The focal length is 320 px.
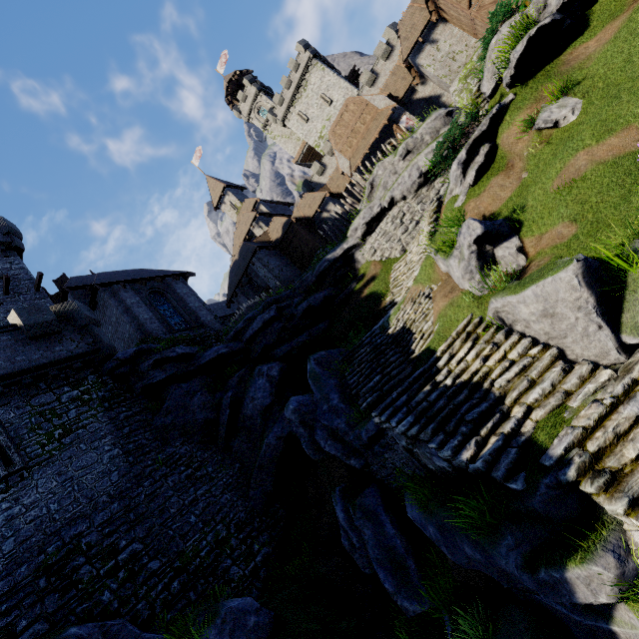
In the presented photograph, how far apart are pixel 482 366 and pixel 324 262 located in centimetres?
1471

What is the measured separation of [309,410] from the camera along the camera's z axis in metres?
13.2

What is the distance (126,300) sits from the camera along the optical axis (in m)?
20.5

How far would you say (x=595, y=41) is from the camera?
935 cm

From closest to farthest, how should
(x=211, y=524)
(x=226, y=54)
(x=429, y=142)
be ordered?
(x=211, y=524) → (x=429, y=142) → (x=226, y=54)

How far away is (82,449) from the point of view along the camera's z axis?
13891 mm

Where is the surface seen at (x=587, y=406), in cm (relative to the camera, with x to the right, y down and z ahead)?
(453, 148, 539)

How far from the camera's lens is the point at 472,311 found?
9070mm

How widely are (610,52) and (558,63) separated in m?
1.72

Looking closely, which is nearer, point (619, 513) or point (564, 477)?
point (619, 513)

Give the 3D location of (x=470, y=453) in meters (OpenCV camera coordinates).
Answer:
(2.90, 2.57, 6.12)

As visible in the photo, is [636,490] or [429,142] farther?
[429,142]

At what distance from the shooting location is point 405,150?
1862 cm

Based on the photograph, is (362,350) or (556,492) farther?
(362,350)

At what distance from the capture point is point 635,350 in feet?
18.3

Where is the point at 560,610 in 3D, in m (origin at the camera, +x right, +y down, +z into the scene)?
(3.77, 4.55, 5.00)

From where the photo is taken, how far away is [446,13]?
71.1 feet

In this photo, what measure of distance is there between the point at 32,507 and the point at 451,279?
677 inches

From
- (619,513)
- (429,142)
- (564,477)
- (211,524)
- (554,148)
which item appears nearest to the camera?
(619,513)

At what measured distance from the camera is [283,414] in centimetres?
1605

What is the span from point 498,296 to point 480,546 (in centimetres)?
534

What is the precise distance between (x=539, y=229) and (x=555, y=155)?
2.34 metres

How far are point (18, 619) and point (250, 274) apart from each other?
24039 millimetres
